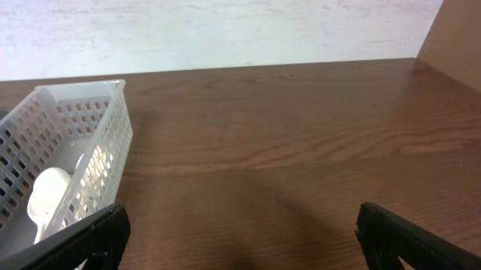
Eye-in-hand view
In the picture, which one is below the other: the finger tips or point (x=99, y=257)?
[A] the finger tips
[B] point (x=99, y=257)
B

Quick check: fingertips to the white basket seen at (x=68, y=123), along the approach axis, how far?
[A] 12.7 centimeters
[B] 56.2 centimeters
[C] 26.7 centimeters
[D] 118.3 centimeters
C

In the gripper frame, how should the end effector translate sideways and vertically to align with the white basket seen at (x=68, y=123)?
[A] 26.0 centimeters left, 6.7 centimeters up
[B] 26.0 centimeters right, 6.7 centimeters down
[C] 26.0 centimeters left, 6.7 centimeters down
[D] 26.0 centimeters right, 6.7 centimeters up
C

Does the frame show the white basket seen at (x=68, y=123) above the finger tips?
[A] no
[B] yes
B

